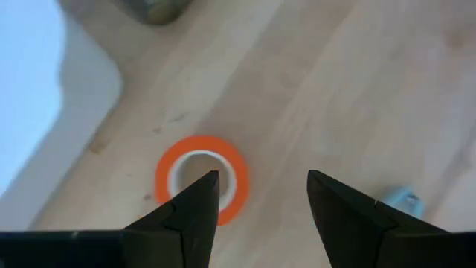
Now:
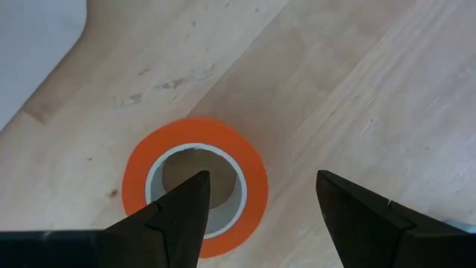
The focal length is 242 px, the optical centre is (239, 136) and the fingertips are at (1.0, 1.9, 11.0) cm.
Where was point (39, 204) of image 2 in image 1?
[98, 210]
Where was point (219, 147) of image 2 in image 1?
[215, 152]
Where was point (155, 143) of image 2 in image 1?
[171, 155]
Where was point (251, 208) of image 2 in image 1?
[240, 191]
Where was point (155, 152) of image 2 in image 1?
[172, 161]
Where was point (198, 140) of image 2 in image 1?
[200, 148]
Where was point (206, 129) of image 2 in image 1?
[204, 141]
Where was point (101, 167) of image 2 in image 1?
[138, 180]
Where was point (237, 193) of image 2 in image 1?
[230, 183]
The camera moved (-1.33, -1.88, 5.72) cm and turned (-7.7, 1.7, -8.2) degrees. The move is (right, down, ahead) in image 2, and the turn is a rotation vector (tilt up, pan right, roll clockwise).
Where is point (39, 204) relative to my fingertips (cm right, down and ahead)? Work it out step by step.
Match in image 1: (98, 210)
Lens distortion: small
Without the rotation = (98, 210) rotated by (7.7, -1.7, 8.2) degrees = (85, 156)
Disparity in y = 156 − 204 = -48 px
Pixels from centre = 156 − 136 = 20 px
Depth = (focal length × move down − pixels from centre × move ahead) / disparity = (242 × (-1.88) − 20 × 5.72) / (-48) = (-454.96 − 114.4) / (-48) = -569.36 / (-48) = 11.9 cm
Right of the camera ≈ -10.0 cm
Down from the camera ≈ 3.4 cm
Offset = (right, down, depth) − fingertips = (-10.0, 3.4, 11.9) − (1.0, 1.9, 11.0) = (-11.0, 1.5, 0.9) cm
If I closed now, would that point be between the fingertips? no
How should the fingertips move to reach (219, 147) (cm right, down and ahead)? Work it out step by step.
Match in image 1: (215, 152)
Lens distortion: small
Without the rotation = (215, 152) rotated by (7.7, -1.7, 8.2) degrees = (208, 115)
Disparity in y = 115 − 147 = -32 px
Pixels from centre = 115 − 136 = -21 px
Depth = (focal length × move down − pixels from centre × move ahead) / disparity = (242 × (-1.88) − (-21) × 5.72) / (-32) = (-454.96 − (-120.12)) / (-32) = -334.84 / (-32) = 10.5 cm
Right of the camera = (x − centre x) × depth / focal length = (219 − 239) × 10.5 / 242 = -0.9 cm
Down from the camera = (y − centre y) × depth / focal length = (147 − 136) × 10.5 / 242 = 0.5 cm
Offset = (right, down, depth) − fingertips = (-0.9, 0.5, 10.5) − (1.0, 1.9, 11.0) = (-1.9, -1.4, -0.5) cm
If I closed now, would that point be between the fingertips? maybe
